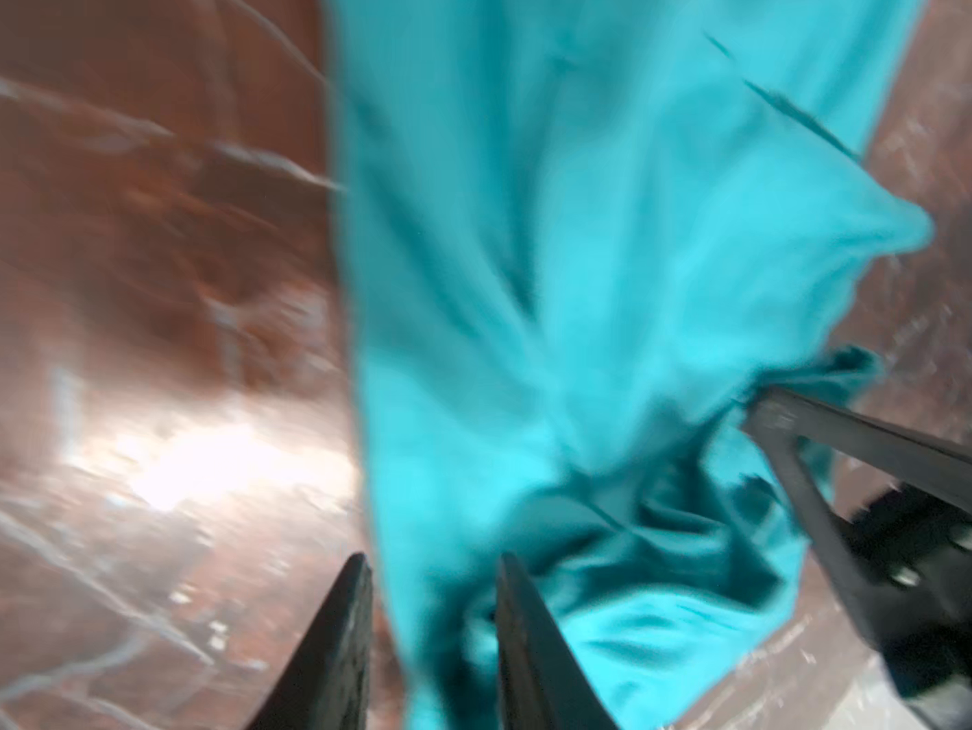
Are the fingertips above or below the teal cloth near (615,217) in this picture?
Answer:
Below
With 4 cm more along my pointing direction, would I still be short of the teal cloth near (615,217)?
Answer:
Yep
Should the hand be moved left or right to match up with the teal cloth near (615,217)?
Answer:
Right
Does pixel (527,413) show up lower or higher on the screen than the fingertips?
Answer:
Higher
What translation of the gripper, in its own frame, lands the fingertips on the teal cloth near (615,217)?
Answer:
Right 5.1 cm, up 5.4 cm, forward 6.1 cm
